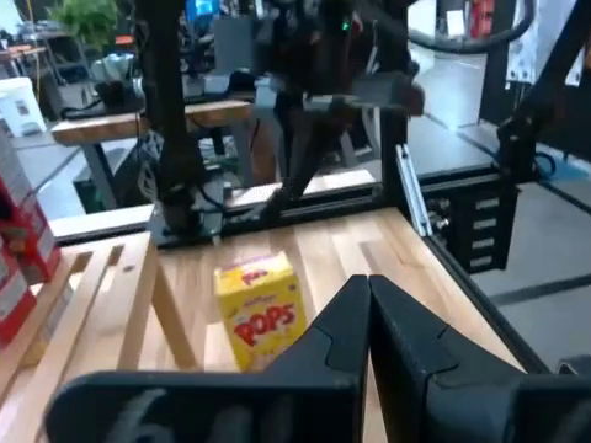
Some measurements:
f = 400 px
[request] how far is it the spot at (21, 389) to the spot at (239, 132)
I need it in cm.
[reply] 148cm
[request] Depth estimate for the spot at (320, 59), please. I need it in cm.
[reply] I'd estimate 29cm.
[request] Which one's nearer, the spot at (117, 260) or the spot at (582, 145)?
[reply] The spot at (117, 260).
[request] Check if the spot at (446, 143) is closer to camera than the spot at (550, 256).
[reply] no
[request] Between the spot at (320, 59) and the spot at (550, 256), how far is it? I need it in cm.
[reply] 197cm or so.
[request] How far does the camera sit from the spot at (239, 132)? I need it in cm.
[reply] It's roughly 164cm from the lens.
